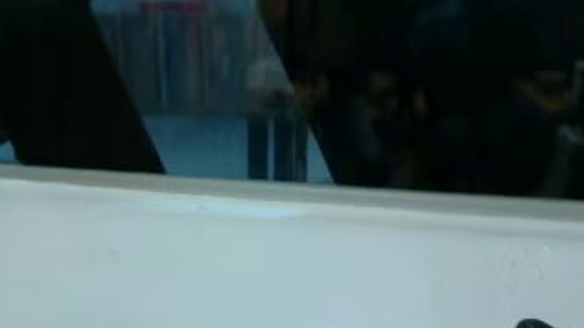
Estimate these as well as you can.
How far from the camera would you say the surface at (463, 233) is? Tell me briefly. Looking through the camera, the surface at (463, 233) is about 685 mm away.
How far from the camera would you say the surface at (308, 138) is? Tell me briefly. Looking through the camera, the surface at (308, 138) is about 700 mm away.
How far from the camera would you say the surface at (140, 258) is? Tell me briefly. Looking through the camera, the surface at (140, 258) is about 751 mm away.
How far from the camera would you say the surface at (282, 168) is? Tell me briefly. Looking through the camera, the surface at (282, 168) is about 716 mm away.
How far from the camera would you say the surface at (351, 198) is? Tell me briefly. Looking through the camera, the surface at (351, 198) is about 707 mm away.
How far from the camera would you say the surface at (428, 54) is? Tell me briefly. Looking through the camera, the surface at (428, 54) is about 654 mm away.
